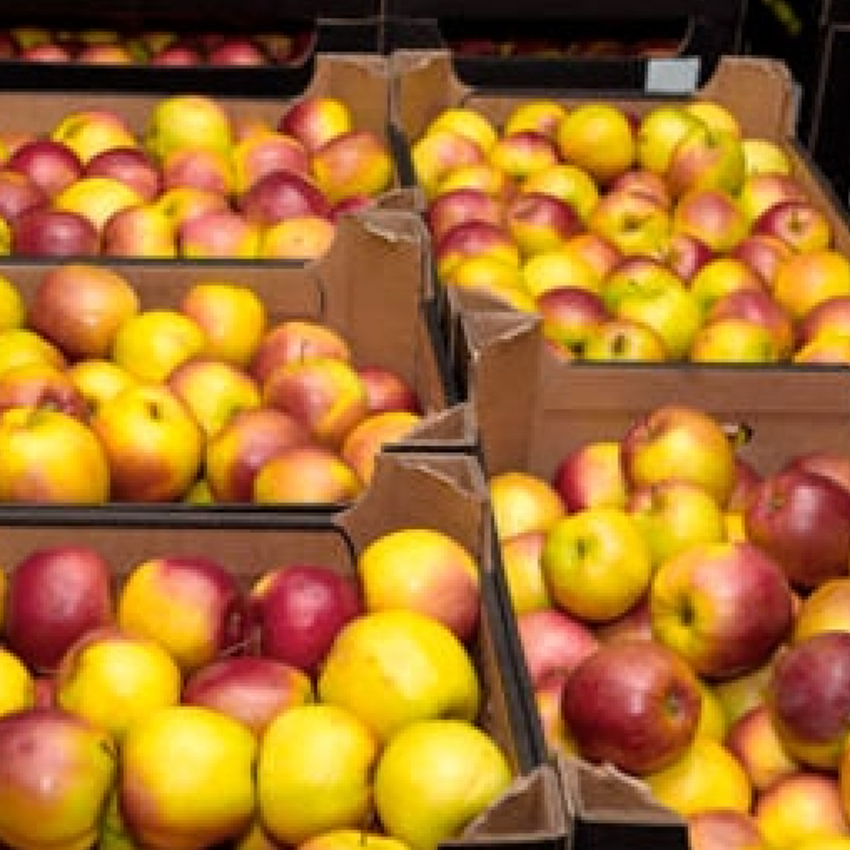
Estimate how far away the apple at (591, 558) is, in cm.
166.6
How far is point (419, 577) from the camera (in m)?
1.534
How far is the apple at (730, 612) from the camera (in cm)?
162.1
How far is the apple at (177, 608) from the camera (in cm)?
153.4
